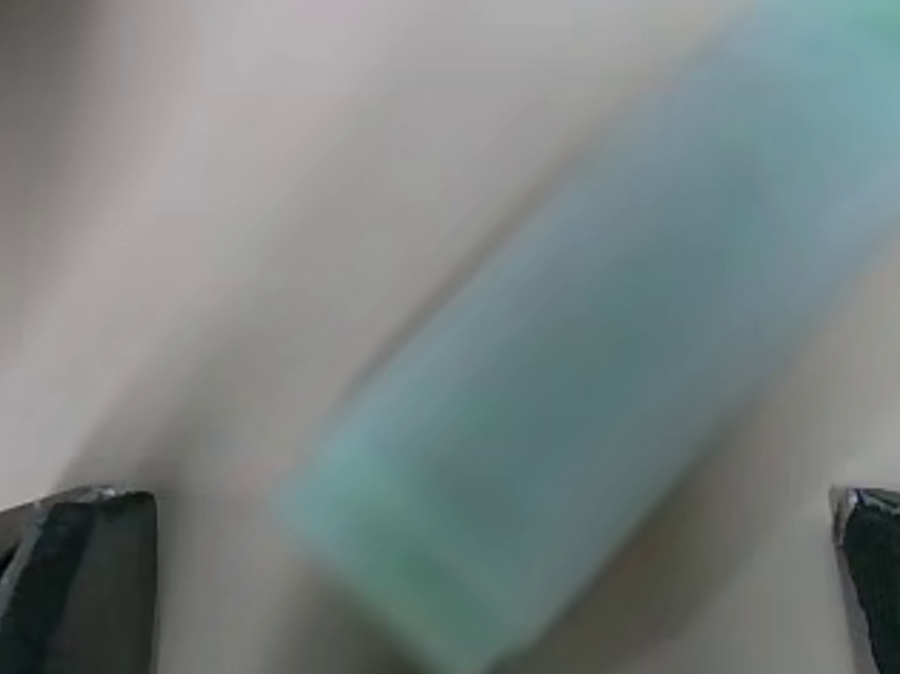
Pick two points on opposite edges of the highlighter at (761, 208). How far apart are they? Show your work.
Real size ≈ 2.4 cm
Edges: (643, 103), (846, 283)
Size in the image = √((846 - 643)² + (283 - 103)²) = 271 px
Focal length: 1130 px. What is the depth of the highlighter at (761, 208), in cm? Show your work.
Depth = focal length · real size / size in the image = 1130 · 2.4 / 271 = 10.0 cm
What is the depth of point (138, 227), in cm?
10.8
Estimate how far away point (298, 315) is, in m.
0.105
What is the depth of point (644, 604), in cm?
9.7
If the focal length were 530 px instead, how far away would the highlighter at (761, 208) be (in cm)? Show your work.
Depth = focal length · real size / size in the image = 530 · 2.4 / 271 = 4.7 cm
